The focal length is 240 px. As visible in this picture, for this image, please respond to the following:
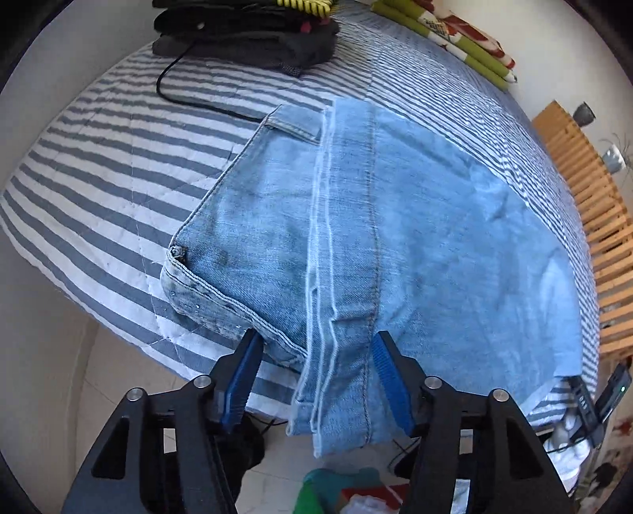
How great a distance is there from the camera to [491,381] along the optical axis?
13.7 cm

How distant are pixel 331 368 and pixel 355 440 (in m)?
0.044

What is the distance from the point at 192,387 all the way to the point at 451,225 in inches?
7.58

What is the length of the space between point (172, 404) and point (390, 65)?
443 mm

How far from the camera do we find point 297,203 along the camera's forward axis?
5.81 inches

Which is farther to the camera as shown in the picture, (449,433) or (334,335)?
(334,335)

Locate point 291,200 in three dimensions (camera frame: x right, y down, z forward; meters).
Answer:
(-0.015, -0.043, 0.148)

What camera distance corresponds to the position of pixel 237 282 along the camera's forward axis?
0.396 feet

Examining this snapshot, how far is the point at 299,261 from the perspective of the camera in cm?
13.3

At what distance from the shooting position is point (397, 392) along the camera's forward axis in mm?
80

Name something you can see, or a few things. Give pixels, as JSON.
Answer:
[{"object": "striped bed", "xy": [99, 166]}]

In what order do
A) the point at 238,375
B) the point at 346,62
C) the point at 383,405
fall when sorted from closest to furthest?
the point at 238,375
the point at 383,405
the point at 346,62

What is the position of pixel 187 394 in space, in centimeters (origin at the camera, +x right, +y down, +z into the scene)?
(-4.3, 4.2, 6.7)

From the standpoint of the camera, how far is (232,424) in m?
0.063

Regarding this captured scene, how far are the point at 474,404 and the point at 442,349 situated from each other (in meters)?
0.078

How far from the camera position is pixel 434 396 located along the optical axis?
0.067 meters

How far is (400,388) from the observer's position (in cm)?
7.8
